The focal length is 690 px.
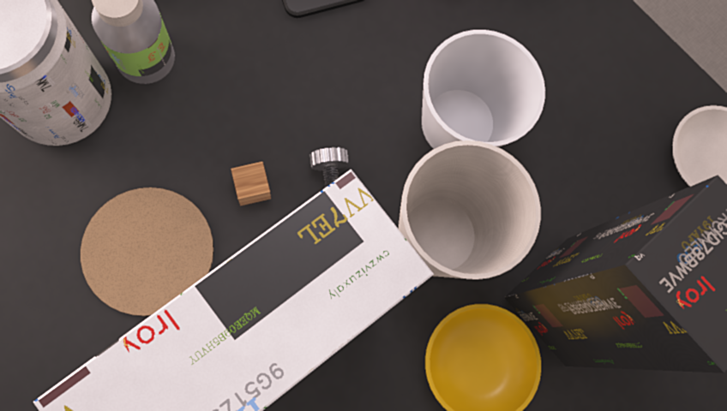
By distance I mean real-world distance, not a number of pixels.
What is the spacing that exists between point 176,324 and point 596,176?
0.39 m

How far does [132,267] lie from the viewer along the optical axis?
50.7cm

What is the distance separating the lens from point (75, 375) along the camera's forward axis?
275 millimetres

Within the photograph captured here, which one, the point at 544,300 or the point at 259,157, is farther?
the point at 259,157

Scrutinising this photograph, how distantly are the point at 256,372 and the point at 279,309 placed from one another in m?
0.03

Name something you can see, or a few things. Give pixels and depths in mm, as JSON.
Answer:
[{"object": "coaster", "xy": [146, 250], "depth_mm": 510}, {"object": "bowl", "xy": [483, 360], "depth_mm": 517}, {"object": "cup", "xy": [481, 90], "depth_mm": 553}, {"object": "box", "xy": [257, 314], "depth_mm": 287}]

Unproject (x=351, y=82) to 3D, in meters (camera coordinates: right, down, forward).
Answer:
(-0.010, -0.099, 0.558)

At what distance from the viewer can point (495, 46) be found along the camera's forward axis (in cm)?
50.3

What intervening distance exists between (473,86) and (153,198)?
10.35 inches

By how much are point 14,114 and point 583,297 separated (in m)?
0.38

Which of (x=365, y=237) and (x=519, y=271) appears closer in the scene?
(x=365, y=237)

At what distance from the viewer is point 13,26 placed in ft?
1.32

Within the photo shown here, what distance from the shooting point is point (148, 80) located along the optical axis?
0.54m

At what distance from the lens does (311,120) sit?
0.55 meters

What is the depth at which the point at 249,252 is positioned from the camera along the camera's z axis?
0.959ft

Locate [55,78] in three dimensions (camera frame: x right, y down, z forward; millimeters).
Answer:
(-191, -79, 431)

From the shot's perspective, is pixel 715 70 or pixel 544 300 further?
pixel 715 70

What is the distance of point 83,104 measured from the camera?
48.2 cm
